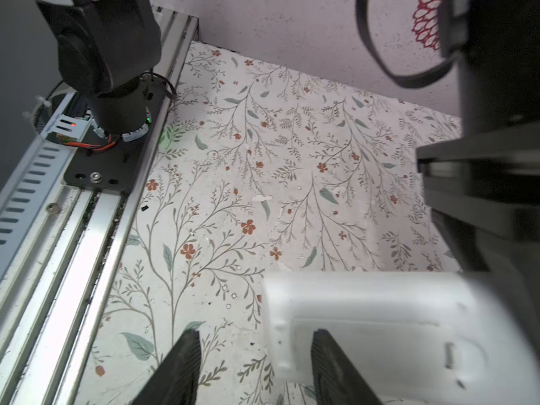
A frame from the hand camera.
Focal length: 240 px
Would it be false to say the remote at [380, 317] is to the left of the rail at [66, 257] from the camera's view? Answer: Yes.
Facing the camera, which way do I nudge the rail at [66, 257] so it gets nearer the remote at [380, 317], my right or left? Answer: Left.
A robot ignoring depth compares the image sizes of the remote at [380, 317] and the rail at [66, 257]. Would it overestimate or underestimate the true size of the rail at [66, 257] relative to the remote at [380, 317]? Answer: Underestimate.
